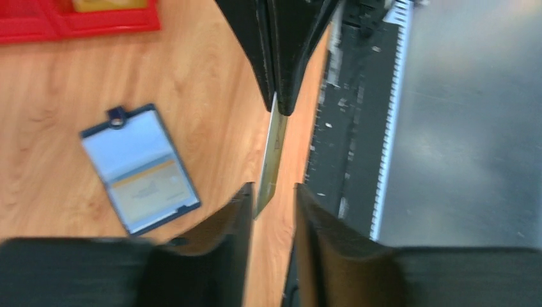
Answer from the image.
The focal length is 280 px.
Estimate the camera's range to pixel [489, 153].
The distance between the camera and pixel [489, 153] comes out to 0.475 m.

Please compute the straight-line distance between pixel [133, 31] and pixel [244, 75].
distance from pixel [133, 31] to pixel [244, 75] is roughly 0.157 m

How far is it from pixel [447, 126] over to pixel [232, 68]?
A straight line from pixel [447, 126] to pixel [232, 68] would be 0.367 m long.

How far off is pixel [223, 81] from whoever took this picture?
From where the picture was taken, pixel [223, 81] is about 0.404 m away.

What's the z-distance of pixel [234, 93] from the camera?
Pixel [234, 93] sits 0.406 m from the camera.

From the camera, how far is pixel [133, 31]?
Pixel [133, 31] is at a depth of 0.362 m.

I want to know how far pixel [447, 126] is from the camera.
In camera coordinates, pixel [447, 126] has a depth of 0.463 m.

